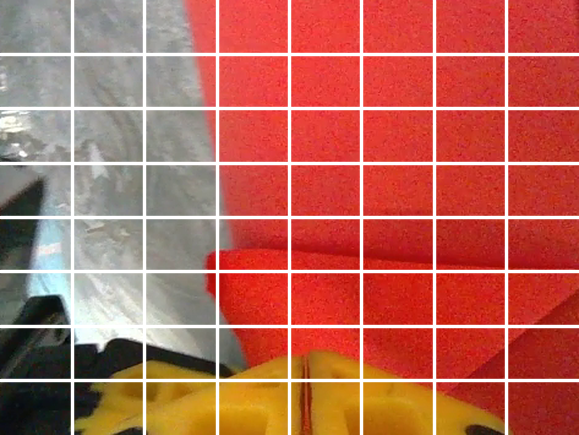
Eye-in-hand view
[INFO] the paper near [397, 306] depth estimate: 10 centimeters.
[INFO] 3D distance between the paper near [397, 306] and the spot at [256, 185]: 5 centimeters.
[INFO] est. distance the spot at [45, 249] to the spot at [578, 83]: 37 centimeters.
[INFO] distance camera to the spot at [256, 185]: 13 centimeters.
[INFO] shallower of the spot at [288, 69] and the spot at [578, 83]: The spot at [578, 83].
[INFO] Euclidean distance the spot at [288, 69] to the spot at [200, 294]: 9 centimeters.
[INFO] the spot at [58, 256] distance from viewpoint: 33 centimeters.
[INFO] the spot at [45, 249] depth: 36 centimeters.
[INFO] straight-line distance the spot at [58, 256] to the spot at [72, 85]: 15 centimeters.
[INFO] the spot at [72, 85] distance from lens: 23 centimeters.
